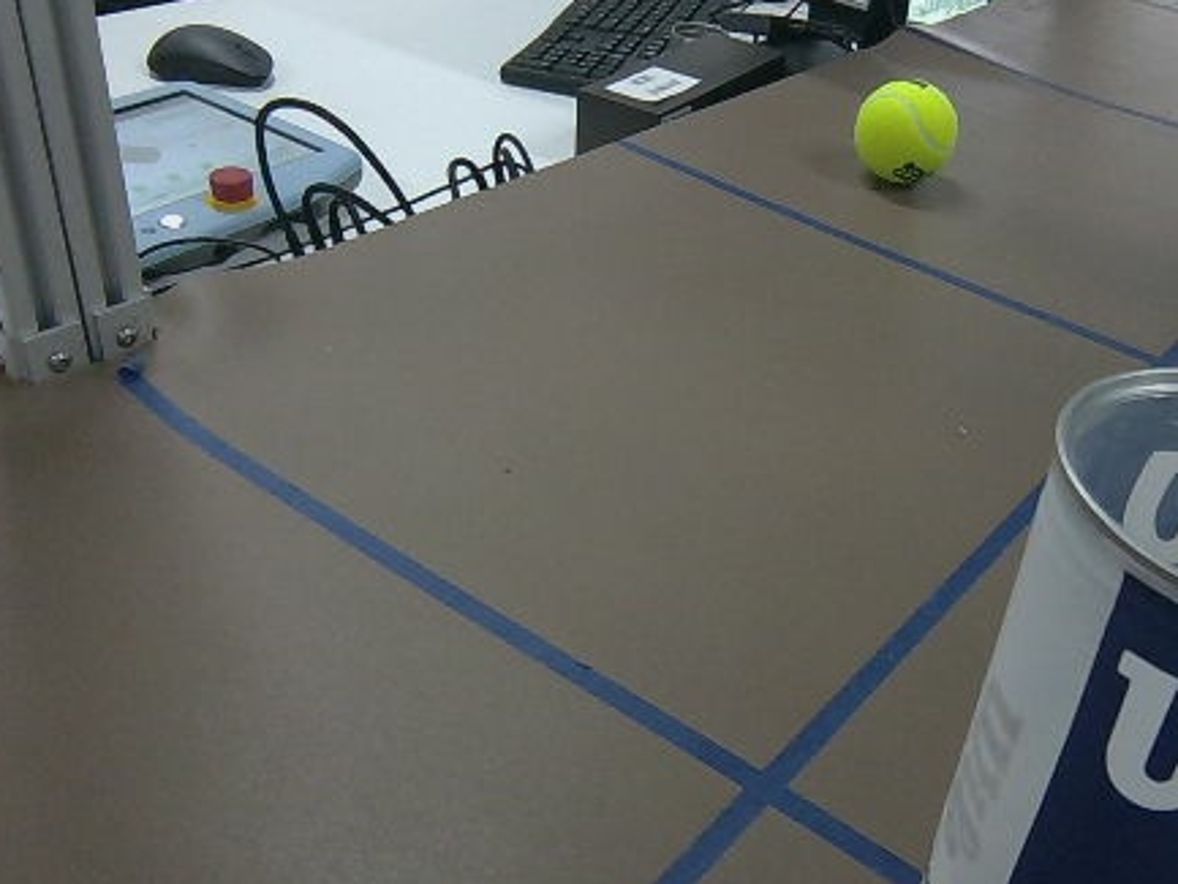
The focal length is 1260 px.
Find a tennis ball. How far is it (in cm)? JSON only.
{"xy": [904, 126], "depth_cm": 82.6}
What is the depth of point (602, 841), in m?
0.401
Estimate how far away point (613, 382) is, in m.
0.617
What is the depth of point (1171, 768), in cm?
22.0
